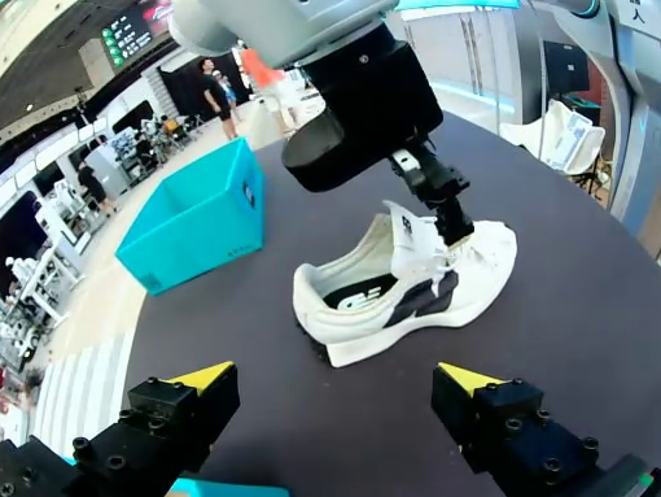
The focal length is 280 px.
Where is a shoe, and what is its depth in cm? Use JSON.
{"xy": [401, 283], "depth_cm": 25.2}
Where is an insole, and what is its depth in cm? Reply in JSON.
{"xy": [355, 296], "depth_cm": 32.1}
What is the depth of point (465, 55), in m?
2.71
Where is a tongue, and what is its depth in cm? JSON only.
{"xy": [419, 243], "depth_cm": 25.4}
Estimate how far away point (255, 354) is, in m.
0.35
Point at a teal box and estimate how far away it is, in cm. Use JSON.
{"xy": [200, 221], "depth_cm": 43.9}
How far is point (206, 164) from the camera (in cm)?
70.4
